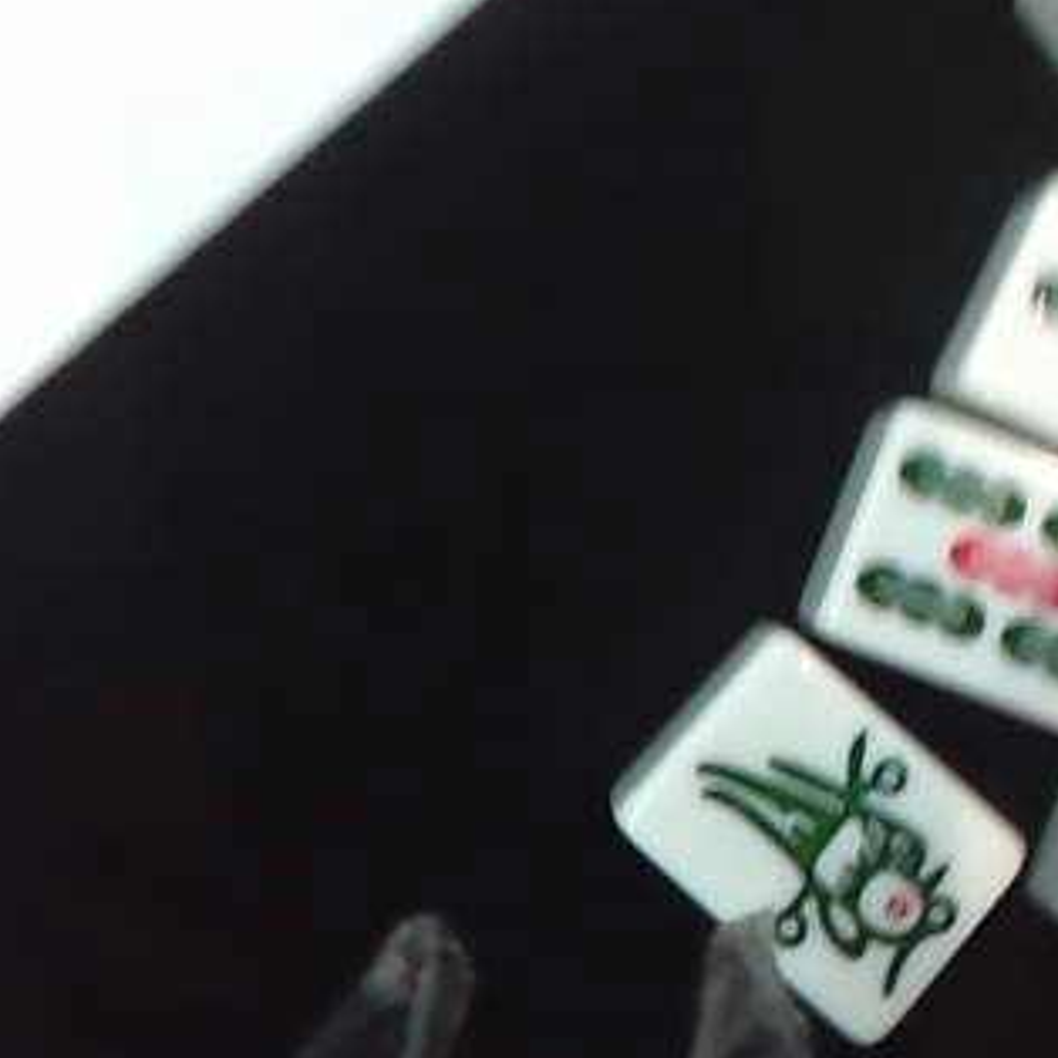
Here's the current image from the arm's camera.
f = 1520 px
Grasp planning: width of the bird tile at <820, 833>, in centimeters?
Maybe 3.1 centimeters.
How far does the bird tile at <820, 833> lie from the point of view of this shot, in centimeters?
It's roughly 19.3 centimeters from the lens.
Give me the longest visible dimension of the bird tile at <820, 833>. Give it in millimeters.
It's about 46 millimeters long.
